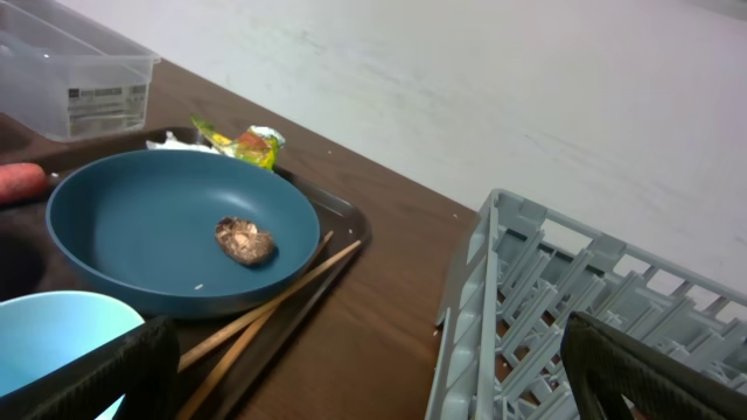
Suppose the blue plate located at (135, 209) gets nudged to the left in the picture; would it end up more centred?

No.

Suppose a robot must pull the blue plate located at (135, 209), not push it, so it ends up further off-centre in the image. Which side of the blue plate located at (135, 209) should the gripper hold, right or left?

Left.

